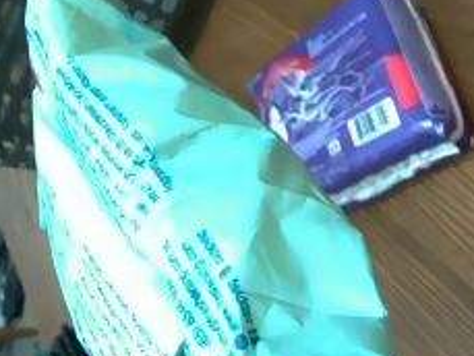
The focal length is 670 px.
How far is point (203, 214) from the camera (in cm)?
8.8
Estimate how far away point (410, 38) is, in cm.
42.2
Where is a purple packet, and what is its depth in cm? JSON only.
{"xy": [354, 94], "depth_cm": 41.6}
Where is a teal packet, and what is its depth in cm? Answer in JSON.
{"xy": [212, 263], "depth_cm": 8.4}
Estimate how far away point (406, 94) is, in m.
0.39
